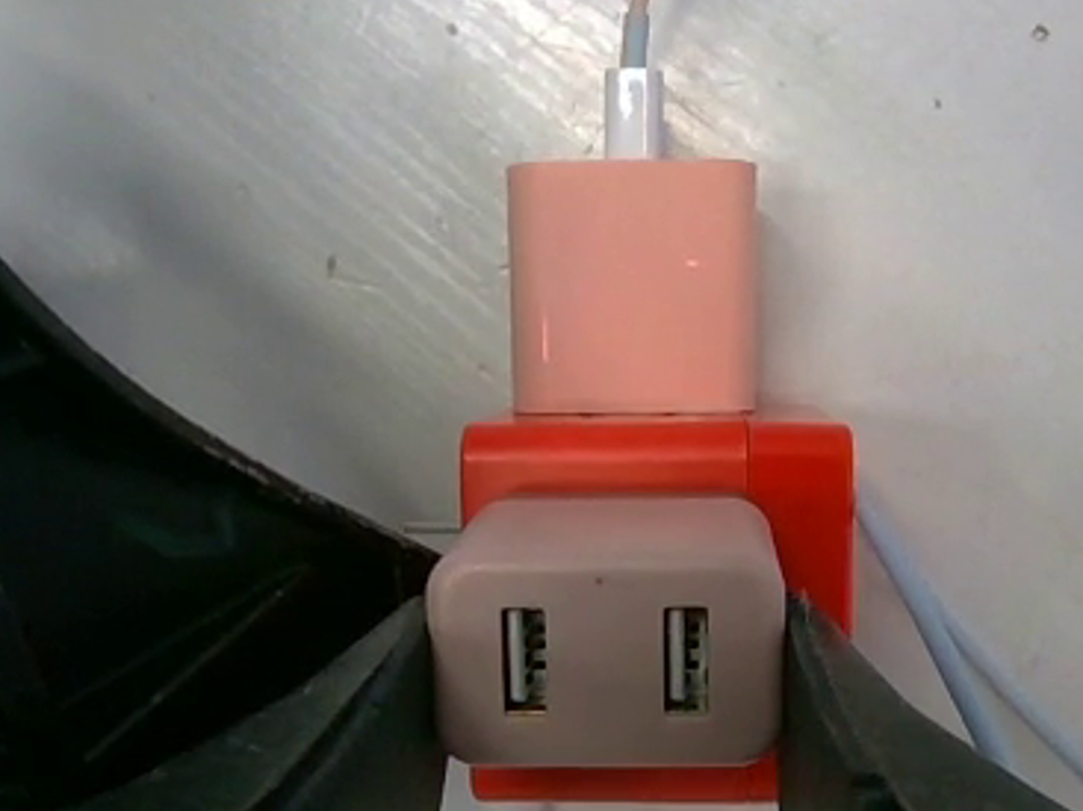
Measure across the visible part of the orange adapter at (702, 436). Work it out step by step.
True size ≈ 5.6 cm
Edges: (464, 436), (848, 436)
Size in the image = 848 − 464 = 384 px
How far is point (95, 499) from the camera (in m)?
0.132
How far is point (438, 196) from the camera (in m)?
0.217
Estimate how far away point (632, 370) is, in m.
0.184
